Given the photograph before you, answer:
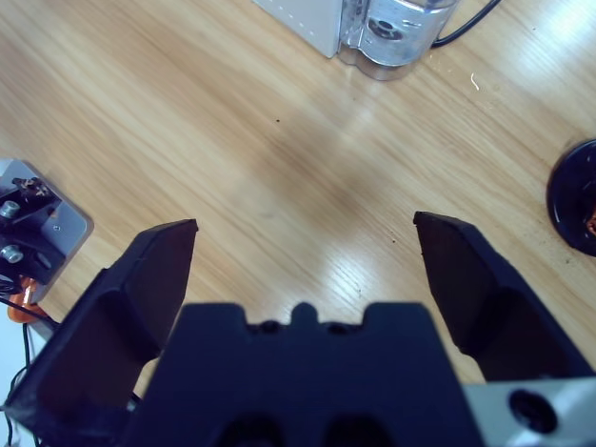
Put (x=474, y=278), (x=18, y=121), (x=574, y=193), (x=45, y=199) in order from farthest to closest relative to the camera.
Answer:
(x=18, y=121) > (x=45, y=199) > (x=574, y=193) > (x=474, y=278)

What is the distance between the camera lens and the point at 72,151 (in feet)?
0.959

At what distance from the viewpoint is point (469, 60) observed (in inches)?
10.54

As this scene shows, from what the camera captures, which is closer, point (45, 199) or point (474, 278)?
point (474, 278)

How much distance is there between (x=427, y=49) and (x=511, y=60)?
0.093 meters

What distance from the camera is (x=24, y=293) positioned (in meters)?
0.273

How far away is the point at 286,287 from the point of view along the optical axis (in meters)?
0.275

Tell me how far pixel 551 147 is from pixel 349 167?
0.624ft

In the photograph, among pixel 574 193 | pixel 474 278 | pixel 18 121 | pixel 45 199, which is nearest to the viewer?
pixel 474 278

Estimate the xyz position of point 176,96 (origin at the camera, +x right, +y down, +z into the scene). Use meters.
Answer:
(-0.119, -0.125, 0.286)

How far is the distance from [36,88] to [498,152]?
1.537ft

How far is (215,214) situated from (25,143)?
21.8 centimetres

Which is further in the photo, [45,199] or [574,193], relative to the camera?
[45,199]

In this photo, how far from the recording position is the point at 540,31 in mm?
263

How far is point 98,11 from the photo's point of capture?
0.962ft

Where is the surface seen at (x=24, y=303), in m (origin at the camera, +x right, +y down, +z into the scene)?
(-0.271, 0.079, 0.274)

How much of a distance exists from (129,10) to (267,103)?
0.172m

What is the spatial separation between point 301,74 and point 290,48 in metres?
0.028

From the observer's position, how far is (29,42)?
298 millimetres

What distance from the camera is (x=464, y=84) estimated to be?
26.8 centimetres

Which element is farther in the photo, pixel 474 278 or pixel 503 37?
pixel 503 37

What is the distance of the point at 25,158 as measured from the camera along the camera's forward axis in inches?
11.66

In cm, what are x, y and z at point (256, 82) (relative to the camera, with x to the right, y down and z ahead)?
(-4.0, -13.6, 28.1)
